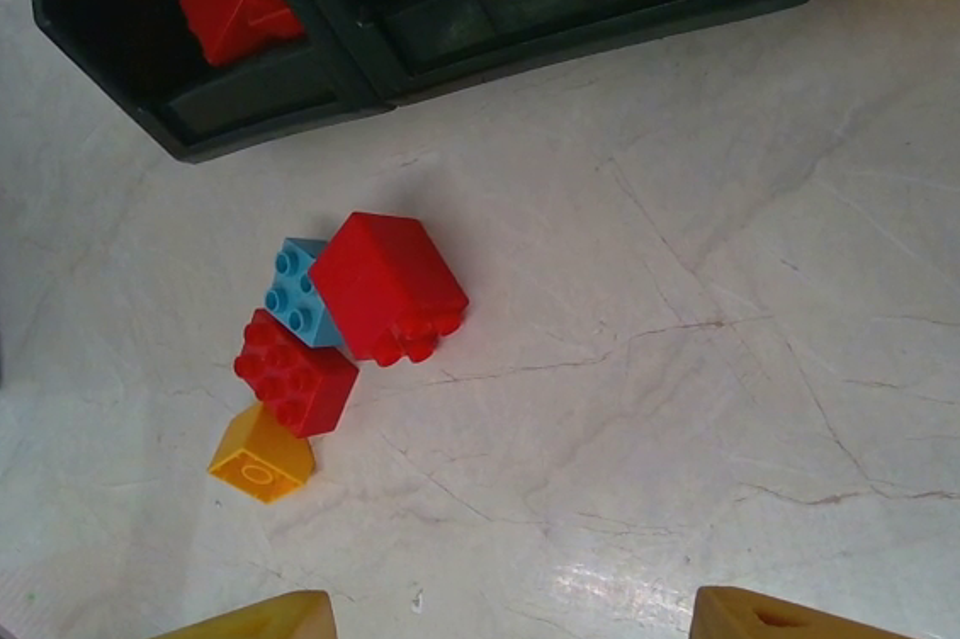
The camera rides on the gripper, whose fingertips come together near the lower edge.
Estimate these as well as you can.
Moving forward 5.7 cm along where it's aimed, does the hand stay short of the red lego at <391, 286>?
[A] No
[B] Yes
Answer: [B] Yes
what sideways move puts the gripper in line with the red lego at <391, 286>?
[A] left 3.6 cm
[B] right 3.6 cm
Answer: [A] left 3.6 cm
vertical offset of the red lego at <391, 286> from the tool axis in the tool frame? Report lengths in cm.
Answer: up 0.4 cm
